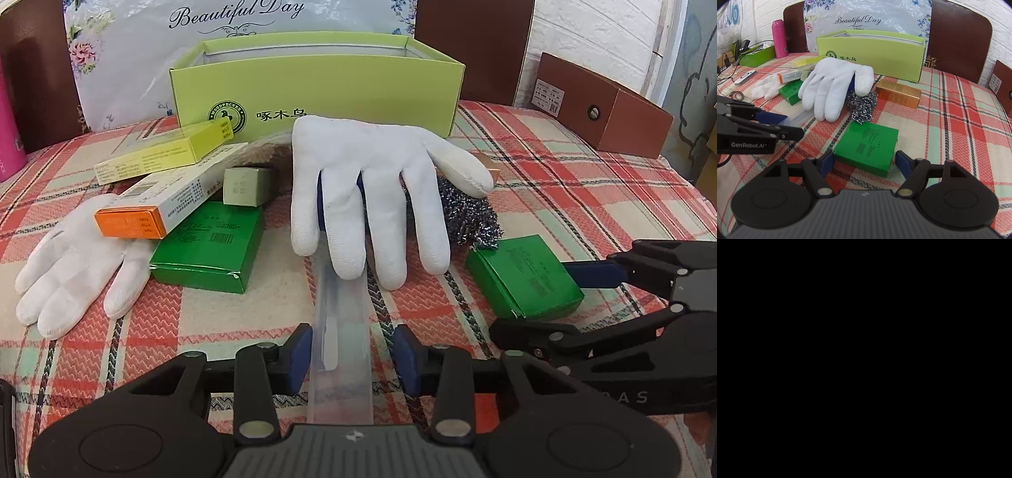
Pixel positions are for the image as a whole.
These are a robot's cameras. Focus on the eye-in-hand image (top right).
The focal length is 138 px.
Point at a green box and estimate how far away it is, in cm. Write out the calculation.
Position in the image: (866, 145)
Edges: (841, 137), (894, 154)
Apparent size = sqrt((894 - 841)^2 + (154 - 137)^2) = 56 px
True size: about 5.8 cm
Depth = focal length * true size / apparent size = 138 * 5.8 / 56 = 14.3 cm
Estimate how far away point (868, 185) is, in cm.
13.4
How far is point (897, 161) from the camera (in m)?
0.124
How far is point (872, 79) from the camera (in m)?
0.186
